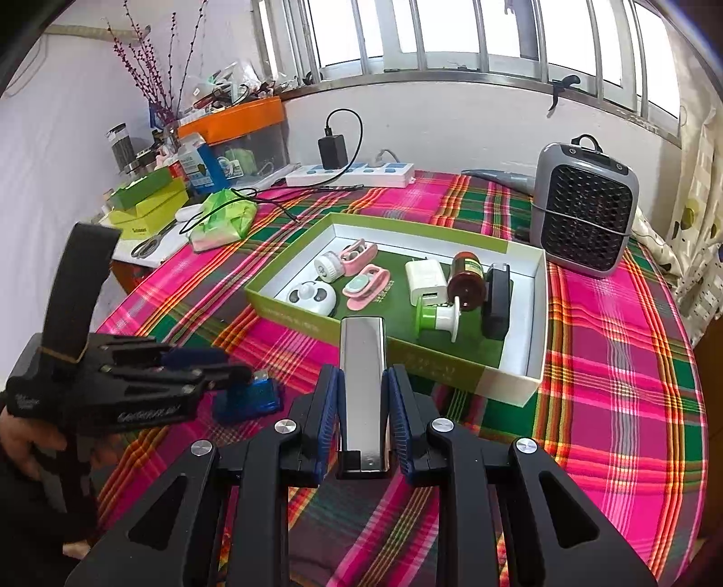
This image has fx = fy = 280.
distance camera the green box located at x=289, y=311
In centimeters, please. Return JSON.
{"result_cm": 21.2}
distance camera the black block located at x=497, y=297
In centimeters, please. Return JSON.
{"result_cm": 19.4}
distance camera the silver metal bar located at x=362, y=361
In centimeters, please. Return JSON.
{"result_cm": 12.2}
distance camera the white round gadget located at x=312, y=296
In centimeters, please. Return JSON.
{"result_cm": 23.3}
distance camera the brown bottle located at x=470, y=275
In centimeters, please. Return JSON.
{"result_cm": 19.5}
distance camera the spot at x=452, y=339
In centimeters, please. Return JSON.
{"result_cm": 19.1}
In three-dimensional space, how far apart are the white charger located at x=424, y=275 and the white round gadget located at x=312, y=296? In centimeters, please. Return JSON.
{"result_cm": 9.7}
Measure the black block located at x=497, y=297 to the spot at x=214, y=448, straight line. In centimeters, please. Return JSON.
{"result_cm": 20.1}
